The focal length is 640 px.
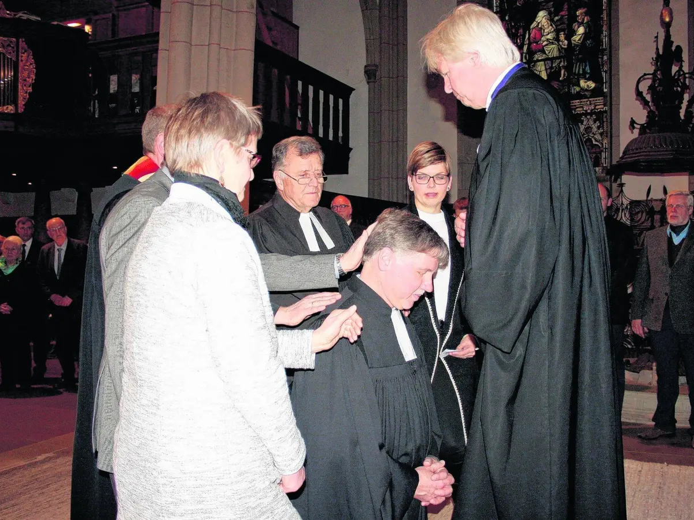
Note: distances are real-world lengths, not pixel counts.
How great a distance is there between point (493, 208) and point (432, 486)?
97cm

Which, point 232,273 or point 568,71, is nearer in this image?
point 232,273

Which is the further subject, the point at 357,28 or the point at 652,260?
the point at 357,28

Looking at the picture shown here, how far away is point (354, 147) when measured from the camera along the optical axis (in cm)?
1313

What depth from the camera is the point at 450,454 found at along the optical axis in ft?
8.78

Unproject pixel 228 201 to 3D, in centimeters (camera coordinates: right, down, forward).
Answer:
(-28, -14, 154)

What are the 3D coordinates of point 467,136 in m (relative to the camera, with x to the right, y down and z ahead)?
(2.24, -2.30, 11.82)

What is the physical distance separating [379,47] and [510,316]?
11.9 metres

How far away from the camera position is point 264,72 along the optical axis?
1012 centimetres

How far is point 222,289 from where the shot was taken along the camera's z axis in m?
1.38

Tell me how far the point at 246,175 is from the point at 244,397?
22.6 inches

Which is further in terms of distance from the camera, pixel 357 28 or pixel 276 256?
pixel 357 28

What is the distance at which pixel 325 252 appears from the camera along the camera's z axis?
297cm

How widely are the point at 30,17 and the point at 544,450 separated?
415 inches

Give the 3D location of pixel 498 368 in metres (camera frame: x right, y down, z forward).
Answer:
(0.41, 0.30, 1.73)

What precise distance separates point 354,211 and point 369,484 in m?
9.27

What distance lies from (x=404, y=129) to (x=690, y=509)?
10.0 m

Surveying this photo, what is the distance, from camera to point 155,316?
4.65 feet

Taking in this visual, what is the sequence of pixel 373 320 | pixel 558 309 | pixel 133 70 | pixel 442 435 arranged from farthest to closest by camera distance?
pixel 133 70
pixel 442 435
pixel 373 320
pixel 558 309

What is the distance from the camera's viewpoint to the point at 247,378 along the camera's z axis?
1.38 metres

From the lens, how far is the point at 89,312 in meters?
2.55

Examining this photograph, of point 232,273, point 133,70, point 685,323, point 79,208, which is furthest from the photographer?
point 79,208

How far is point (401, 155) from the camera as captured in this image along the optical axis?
12454mm
